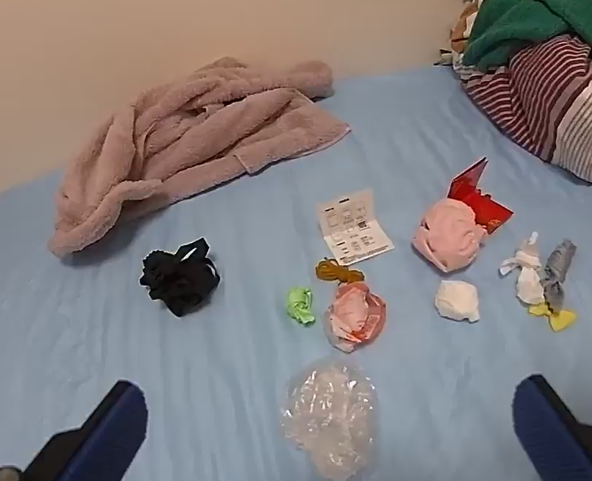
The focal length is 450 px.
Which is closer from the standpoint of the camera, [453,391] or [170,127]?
[453,391]

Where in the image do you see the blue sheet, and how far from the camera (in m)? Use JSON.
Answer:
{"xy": [34, 339], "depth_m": 0.658}

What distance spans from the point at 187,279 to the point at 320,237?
216 millimetres

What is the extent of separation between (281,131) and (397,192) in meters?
0.258

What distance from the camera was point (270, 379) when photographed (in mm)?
549

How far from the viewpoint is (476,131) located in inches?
32.08

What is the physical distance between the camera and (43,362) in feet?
2.049

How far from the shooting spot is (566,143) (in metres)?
0.632

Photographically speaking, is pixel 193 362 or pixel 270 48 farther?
pixel 270 48

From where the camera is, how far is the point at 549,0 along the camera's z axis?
23.81 inches

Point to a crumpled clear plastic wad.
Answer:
(330, 426)

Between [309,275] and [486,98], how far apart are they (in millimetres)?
507

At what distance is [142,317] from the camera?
65.1cm

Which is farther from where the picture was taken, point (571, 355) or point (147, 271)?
point (147, 271)

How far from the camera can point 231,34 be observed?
891mm

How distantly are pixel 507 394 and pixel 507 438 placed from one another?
5.6 centimetres

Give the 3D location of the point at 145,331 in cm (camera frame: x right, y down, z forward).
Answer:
(-22.4, 13.2, 63.2)

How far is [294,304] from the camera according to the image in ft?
1.929

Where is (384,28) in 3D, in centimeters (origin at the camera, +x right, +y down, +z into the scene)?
(19.6, -49.1, 94.3)
